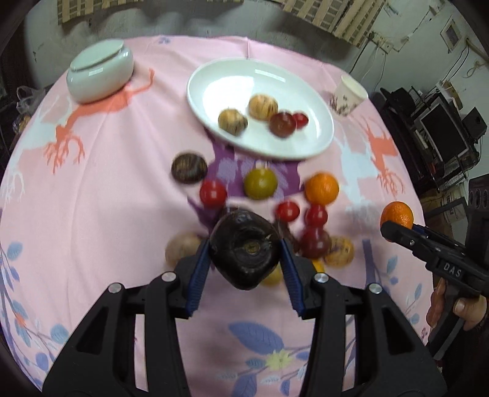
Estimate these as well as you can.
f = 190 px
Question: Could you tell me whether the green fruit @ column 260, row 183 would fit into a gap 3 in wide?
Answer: Yes.

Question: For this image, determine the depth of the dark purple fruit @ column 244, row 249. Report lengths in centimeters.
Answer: 10.4

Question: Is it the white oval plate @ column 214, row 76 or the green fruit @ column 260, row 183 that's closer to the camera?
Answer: green fruit

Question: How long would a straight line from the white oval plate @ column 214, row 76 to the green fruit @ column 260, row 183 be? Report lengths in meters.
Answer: 0.228

